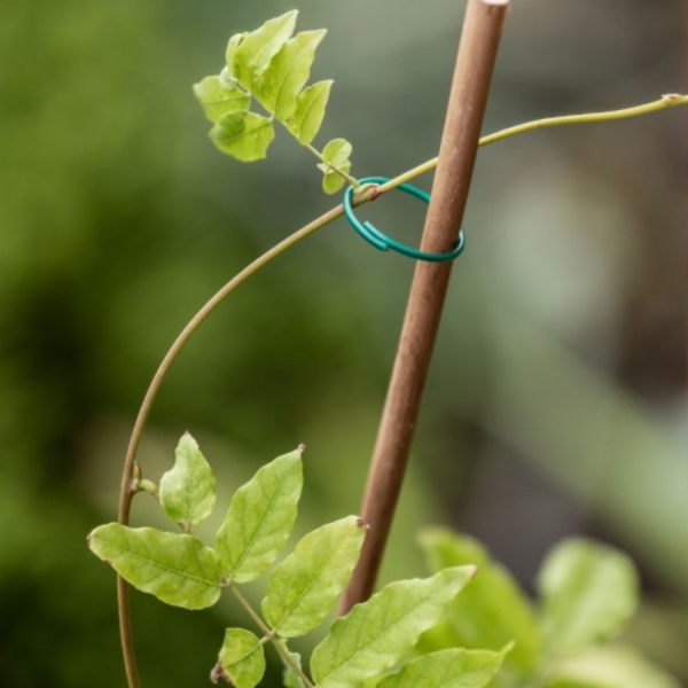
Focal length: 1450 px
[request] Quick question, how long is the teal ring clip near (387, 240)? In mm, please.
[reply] Probably 30 millimetres.
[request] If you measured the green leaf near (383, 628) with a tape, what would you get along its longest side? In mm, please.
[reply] About 44 millimetres.
